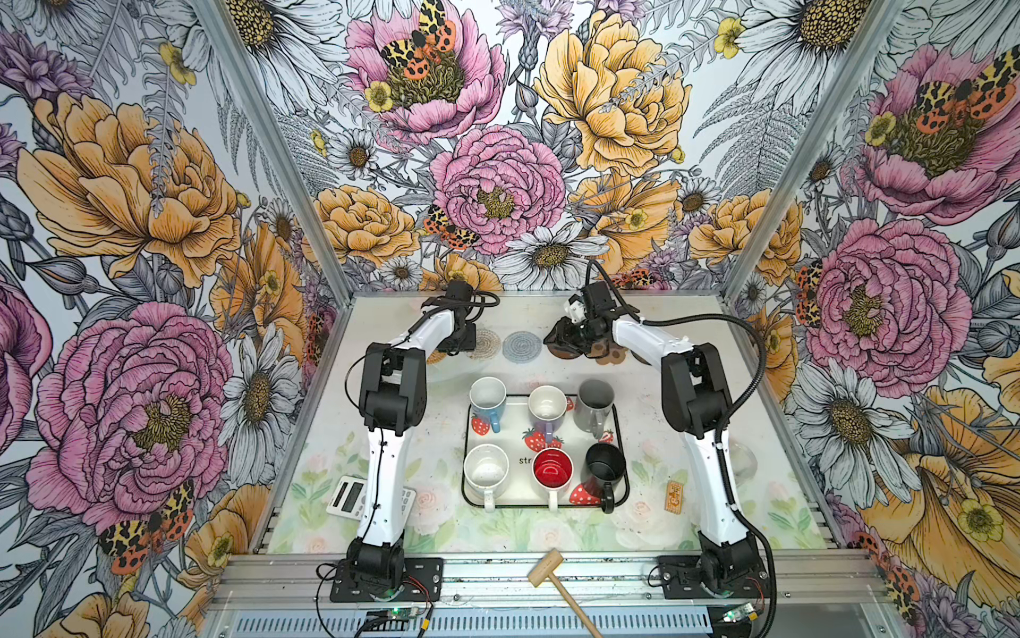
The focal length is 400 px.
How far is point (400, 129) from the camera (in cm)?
91.7
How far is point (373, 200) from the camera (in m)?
1.05
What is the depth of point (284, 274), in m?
0.97
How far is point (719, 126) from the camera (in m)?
0.91
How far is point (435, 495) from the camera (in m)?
0.85
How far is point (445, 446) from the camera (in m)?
0.93
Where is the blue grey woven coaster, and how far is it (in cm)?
(519, 346), 110.9 cm
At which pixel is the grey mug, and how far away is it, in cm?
(595, 395), 90.8 cm
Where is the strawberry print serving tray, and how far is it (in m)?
(525, 450), 0.925 m
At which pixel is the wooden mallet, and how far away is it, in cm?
(553, 559), 75.9 cm
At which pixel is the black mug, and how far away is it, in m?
(606, 462), 0.880 m
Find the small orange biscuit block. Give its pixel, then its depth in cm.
(673, 503), 83.1 cm
